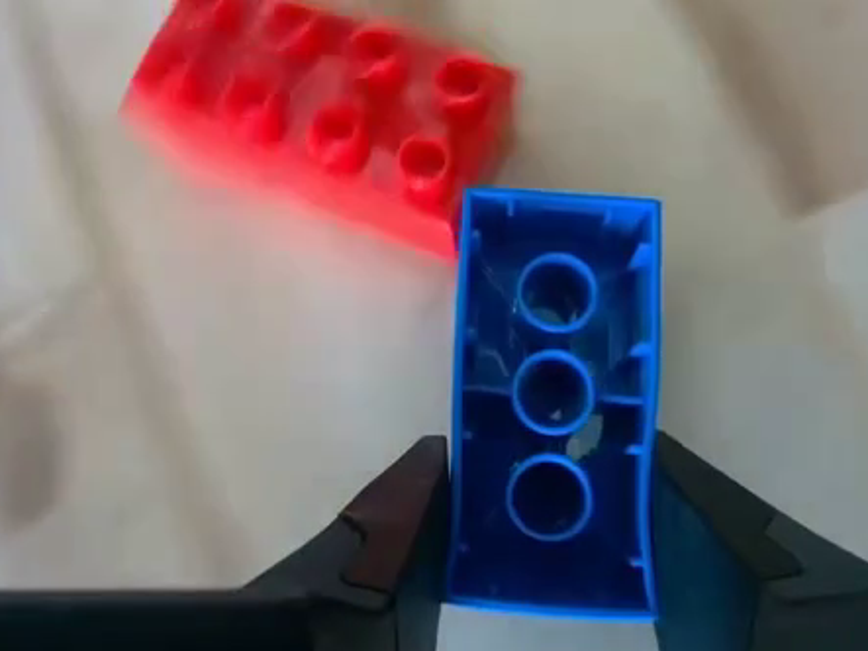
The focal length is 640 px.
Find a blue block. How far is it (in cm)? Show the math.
Pixel: (551, 395)
Edge pixels: (552, 615), (561, 195)
Span in the image = sqrt((561 - 552)^2 + (615 - 195)^2) = 420 px
Actual span: about 6.1 cm
Distance from the camera = focal length * actual span / span in the image = 640 * 6.1 / 420 = 9.3 cm
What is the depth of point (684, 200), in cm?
12.3
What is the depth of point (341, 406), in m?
0.118
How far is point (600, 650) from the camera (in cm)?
10.9
